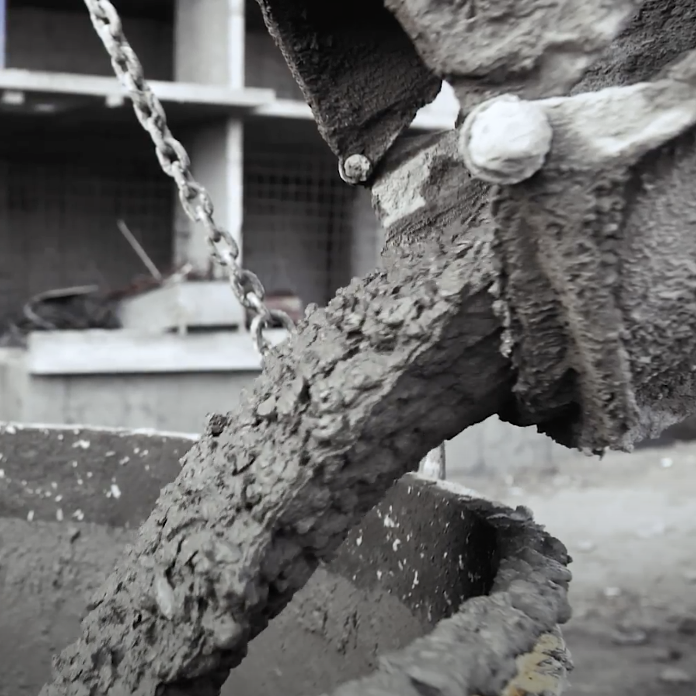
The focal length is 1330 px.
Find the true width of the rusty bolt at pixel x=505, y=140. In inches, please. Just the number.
2.4
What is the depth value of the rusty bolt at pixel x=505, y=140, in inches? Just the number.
33.8
